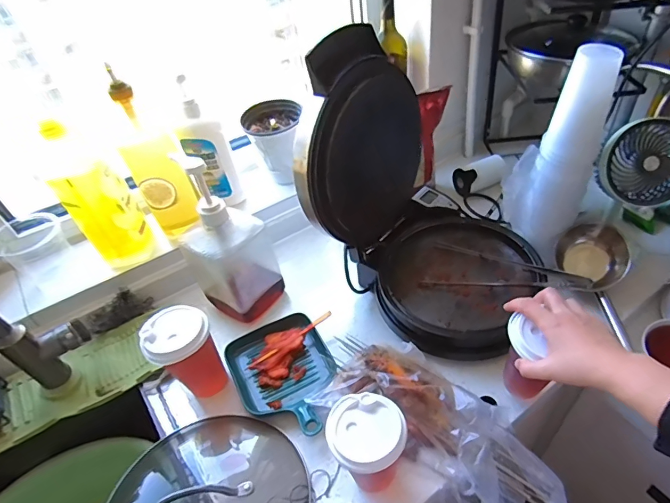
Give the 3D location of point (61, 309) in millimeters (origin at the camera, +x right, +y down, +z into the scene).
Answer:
(-454, 102, 788)

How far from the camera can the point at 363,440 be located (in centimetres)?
45.8

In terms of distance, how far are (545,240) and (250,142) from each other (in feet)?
1.913

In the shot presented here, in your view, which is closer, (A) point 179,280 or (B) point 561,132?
(B) point 561,132

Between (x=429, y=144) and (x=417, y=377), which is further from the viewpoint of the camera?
(x=429, y=144)

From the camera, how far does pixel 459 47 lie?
3.040ft

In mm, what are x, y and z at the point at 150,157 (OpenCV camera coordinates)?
(-294, -150, 766)

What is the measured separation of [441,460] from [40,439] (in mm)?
639

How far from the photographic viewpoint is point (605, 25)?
904 mm

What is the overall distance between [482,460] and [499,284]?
295 millimetres

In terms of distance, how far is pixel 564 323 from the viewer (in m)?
0.446

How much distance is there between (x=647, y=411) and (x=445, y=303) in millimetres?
367

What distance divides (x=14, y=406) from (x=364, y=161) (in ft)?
2.149

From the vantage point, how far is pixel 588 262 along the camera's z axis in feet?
2.744

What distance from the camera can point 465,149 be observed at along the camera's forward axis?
3.598 ft

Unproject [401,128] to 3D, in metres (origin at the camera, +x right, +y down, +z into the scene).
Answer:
(0.119, -0.210, 0.742)

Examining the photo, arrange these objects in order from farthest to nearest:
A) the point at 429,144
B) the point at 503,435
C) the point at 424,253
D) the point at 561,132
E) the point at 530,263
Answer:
the point at 429,144 → the point at 424,253 → the point at 530,263 → the point at 561,132 → the point at 503,435

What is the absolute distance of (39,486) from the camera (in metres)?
0.766

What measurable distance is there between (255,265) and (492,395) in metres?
0.450

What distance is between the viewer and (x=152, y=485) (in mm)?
658

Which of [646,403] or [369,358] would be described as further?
[369,358]

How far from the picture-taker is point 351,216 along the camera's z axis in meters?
0.705

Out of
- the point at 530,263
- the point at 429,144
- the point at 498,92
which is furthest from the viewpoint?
the point at 498,92
